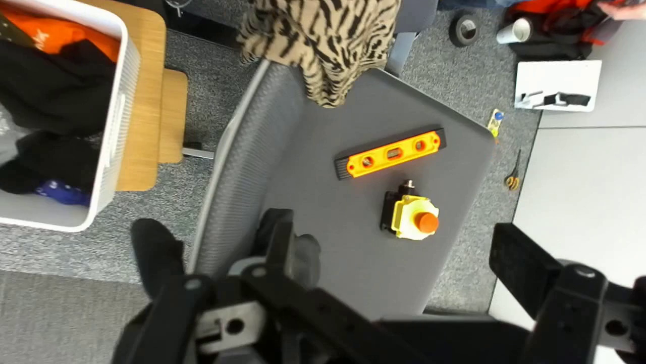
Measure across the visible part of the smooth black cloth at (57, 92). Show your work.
True span ≈ 10.9 cm
Opposite edges: (57, 54), (57, 134)
Span in the image = 134 - 54 = 80 px
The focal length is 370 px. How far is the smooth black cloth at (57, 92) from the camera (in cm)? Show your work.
Depth = focal length * true span / span in the image = 370 * 10.9 / 80 = 50.4 cm
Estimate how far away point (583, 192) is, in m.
1.60
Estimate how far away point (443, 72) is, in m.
1.69
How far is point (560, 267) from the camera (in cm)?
12.3
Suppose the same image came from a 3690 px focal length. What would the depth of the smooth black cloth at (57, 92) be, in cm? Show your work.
Depth = focal length * true span / span in the image = 3690 * 10.9 / 80 = 502.8 cm
